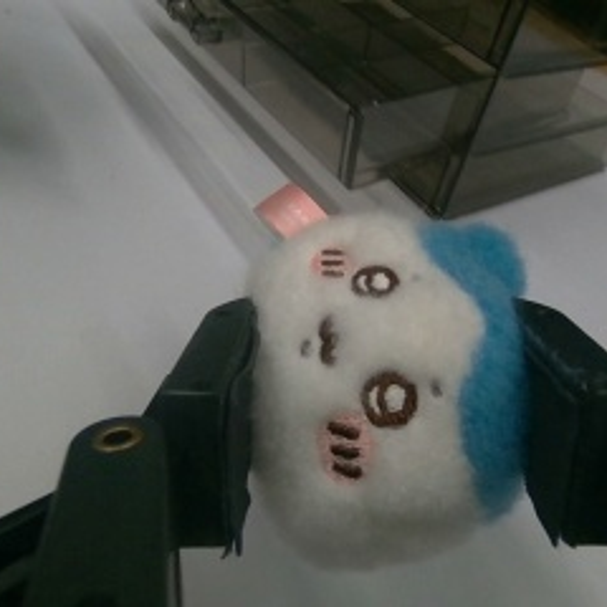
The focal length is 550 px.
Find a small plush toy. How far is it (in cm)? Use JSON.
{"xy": [390, 408], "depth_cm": 8.0}
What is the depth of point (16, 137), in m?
0.239
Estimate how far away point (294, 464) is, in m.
0.081
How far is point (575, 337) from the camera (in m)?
0.081
